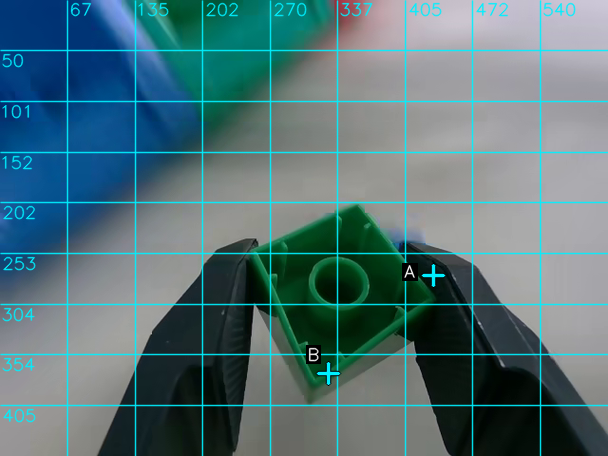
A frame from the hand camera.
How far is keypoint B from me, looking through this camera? about 70 millimetres
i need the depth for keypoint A about 79 millimetres
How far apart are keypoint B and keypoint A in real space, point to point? about 30 millimetres
